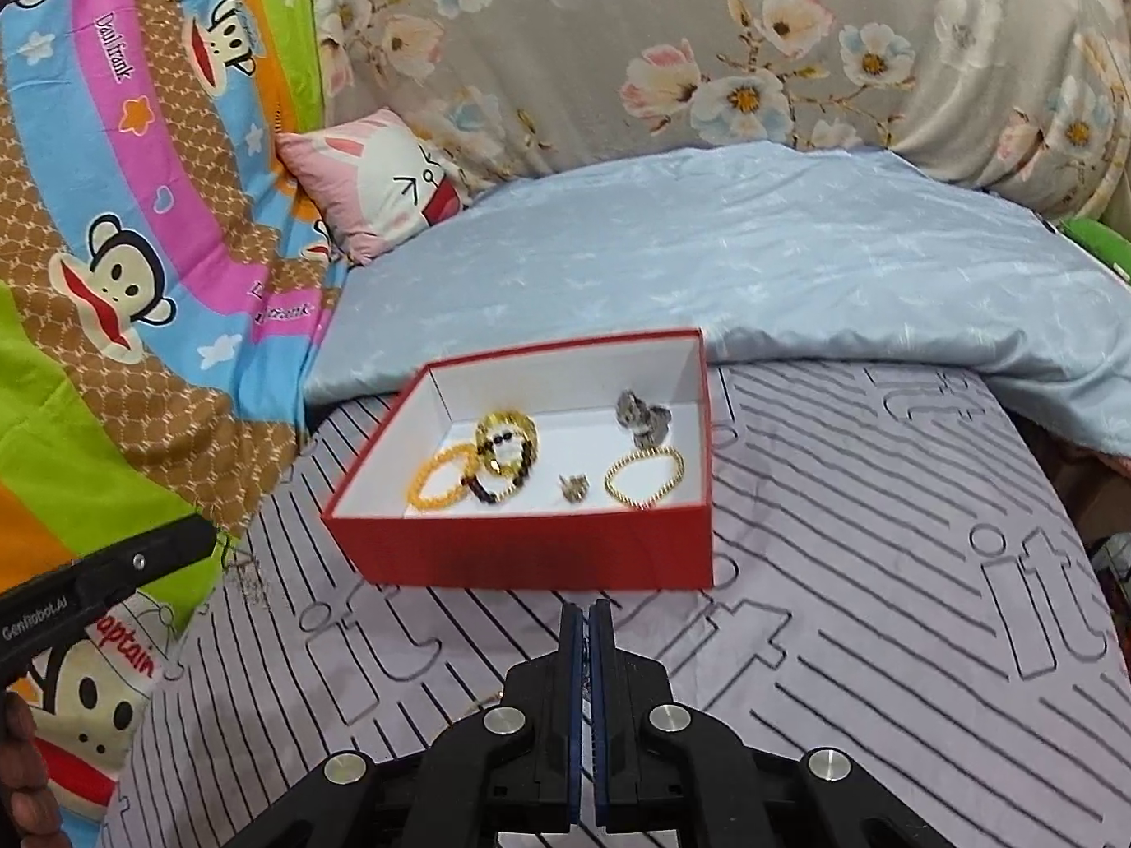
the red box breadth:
247 mm
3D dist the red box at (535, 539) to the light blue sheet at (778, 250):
480 mm
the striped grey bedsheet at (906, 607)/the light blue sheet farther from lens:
the light blue sheet
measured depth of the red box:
258 mm
